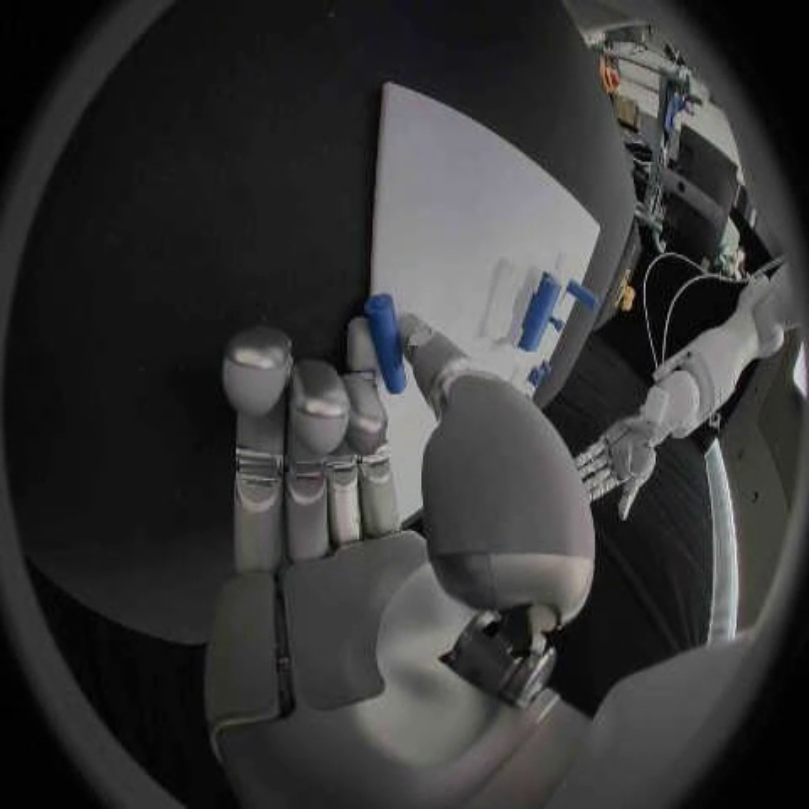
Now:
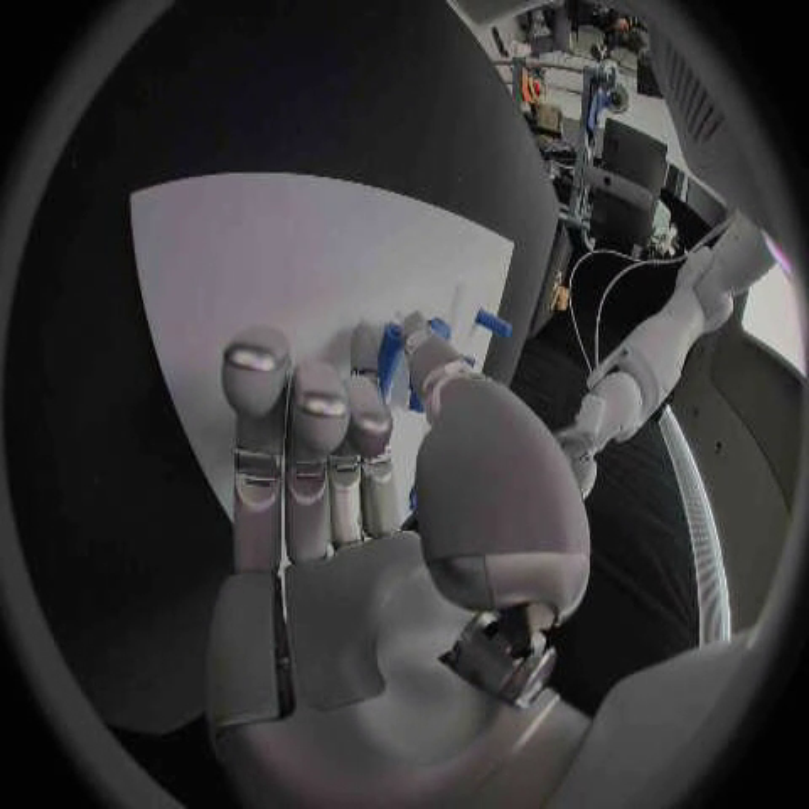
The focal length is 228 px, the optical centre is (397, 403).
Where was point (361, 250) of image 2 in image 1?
[512, 195]
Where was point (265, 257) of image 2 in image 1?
[459, 172]
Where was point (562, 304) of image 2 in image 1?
[627, 303]
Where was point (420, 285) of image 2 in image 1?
[539, 239]
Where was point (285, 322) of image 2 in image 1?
[459, 231]
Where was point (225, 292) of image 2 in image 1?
[428, 185]
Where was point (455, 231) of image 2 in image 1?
[566, 203]
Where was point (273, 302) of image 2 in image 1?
[456, 210]
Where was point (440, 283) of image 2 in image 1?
[551, 243]
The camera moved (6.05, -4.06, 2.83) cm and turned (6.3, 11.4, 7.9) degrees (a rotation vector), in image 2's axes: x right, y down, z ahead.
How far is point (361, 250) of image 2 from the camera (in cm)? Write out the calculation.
Same point in image 1: (512, 195)
Lens distortion: too large to triangulate
Estimated depth ≈ 12.3 cm
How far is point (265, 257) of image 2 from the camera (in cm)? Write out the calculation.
Same point in image 1: (459, 172)
Lens distortion: too large to triangulate
Estimated depth ≈ 8.7 cm
